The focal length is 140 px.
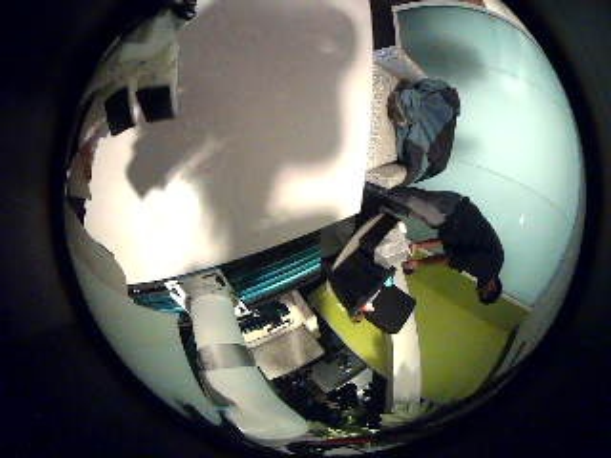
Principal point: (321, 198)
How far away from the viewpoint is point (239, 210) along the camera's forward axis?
6.86 inches

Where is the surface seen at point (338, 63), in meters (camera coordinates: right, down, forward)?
(0.025, -0.213, 0.179)

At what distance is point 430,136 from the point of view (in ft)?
2.834

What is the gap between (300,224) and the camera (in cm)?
24.7

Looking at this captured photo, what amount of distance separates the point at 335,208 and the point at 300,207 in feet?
0.269

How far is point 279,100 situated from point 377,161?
81.9 centimetres

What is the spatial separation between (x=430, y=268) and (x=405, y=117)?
1.992 metres

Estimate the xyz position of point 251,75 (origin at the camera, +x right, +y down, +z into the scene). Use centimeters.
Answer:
(-8.4, -13.9, 12.3)

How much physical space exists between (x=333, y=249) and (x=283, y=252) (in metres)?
1.450

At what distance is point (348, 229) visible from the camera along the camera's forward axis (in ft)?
5.559

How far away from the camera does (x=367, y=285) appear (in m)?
0.729

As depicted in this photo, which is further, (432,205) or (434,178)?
(434,178)

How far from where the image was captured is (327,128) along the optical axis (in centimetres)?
21.4

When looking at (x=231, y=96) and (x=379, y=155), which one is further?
(x=379, y=155)

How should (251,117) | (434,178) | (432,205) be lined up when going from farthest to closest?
(434,178), (432,205), (251,117)

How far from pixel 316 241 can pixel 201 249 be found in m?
0.253

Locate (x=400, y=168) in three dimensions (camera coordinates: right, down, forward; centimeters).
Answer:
(50.8, -17.0, 87.1)

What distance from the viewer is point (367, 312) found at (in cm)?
78.7

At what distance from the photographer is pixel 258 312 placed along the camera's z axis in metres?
0.400

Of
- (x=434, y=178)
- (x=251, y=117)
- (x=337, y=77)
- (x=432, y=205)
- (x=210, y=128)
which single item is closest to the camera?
(x=210, y=128)

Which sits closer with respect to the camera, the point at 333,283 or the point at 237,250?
the point at 237,250

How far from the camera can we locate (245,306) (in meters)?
0.269

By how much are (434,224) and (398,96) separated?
85.3 cm
